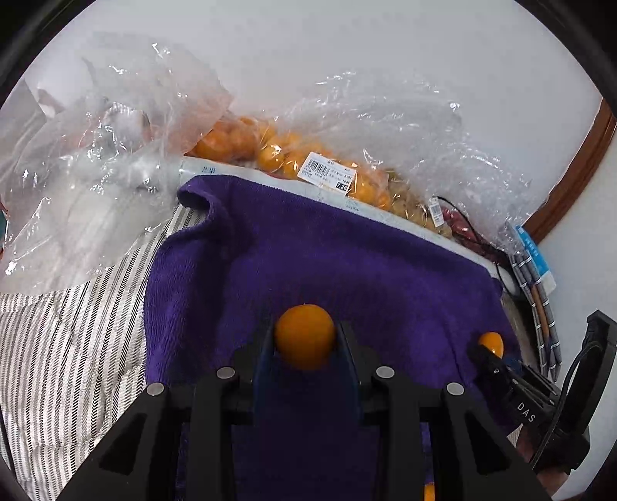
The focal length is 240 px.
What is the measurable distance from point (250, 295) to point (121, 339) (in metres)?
0.095

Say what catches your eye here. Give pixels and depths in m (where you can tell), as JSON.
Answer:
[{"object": "purple towel", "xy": [347, 262], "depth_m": 0.203}, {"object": "striped bedcover", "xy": [69, 347]}, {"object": "round orange fruit", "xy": [305, 336], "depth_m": 0.108}]

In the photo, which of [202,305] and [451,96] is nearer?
[202,305]

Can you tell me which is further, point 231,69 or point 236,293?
point 231,69

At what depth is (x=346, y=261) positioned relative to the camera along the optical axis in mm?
204

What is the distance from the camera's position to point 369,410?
2.57 inches

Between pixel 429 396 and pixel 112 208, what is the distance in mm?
255

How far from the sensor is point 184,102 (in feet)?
0.466

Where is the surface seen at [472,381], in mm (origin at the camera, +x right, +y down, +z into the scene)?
(167, 114, 172)

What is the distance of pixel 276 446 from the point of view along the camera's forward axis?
0.105m

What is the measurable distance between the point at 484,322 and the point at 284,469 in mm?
263

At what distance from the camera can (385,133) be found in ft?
0.885

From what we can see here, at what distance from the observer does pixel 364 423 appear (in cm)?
6.5

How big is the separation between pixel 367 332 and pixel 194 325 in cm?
12.1

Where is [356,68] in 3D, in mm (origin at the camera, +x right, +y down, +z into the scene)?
(66, -255, 219)

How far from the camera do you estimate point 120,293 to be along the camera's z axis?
0.125m

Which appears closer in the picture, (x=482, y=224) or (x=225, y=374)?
(x=225, y=374)

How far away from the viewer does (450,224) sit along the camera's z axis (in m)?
0.340
